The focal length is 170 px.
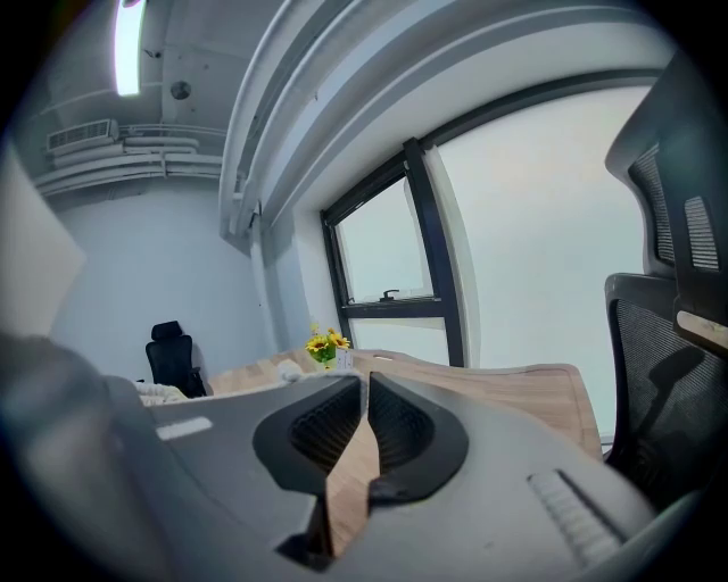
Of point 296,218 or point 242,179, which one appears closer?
point 296,218

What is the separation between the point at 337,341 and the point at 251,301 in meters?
1.719

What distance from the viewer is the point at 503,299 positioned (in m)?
0.654

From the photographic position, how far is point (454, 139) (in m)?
0.640

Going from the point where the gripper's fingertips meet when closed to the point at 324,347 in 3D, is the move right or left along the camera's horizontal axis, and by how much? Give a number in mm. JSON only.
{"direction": "left", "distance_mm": 149}

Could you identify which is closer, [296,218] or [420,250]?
[420,250]

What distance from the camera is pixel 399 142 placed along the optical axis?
0.736 meters

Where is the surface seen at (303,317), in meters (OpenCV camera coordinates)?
(-0.517, 0.239, 1.329)

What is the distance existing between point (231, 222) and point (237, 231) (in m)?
0.142

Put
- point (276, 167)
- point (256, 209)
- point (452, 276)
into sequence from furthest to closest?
1. point (256, 209)
2. point (276, 167)
3. point (452, 276)

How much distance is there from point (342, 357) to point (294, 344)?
132.9 centimetres

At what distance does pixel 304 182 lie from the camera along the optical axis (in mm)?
1070

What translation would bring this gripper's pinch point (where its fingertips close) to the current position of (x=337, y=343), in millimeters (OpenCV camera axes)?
(-104, 154, 510)

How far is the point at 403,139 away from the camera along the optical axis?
712 millimetres

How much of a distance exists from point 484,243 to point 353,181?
890 mm

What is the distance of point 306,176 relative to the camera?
3.416ft

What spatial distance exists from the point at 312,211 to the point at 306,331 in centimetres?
98.8

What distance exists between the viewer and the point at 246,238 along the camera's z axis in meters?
1.837

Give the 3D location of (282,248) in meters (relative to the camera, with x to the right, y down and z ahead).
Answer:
(-0.793, -0.375, 1.496)

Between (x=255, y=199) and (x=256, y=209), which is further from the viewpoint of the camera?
(x=256, y=209)

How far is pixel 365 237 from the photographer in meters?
1.176

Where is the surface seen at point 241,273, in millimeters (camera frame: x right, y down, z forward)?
(-1482, -176, 1765)

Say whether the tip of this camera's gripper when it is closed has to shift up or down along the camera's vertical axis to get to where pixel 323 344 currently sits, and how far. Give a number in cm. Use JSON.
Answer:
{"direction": "down", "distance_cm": 15.9}

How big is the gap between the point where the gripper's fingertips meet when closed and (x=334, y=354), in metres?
0.554

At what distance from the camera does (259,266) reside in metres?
1.536

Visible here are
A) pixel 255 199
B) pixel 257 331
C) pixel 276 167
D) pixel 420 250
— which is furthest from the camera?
pixel 257 331

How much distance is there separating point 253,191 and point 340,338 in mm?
1299
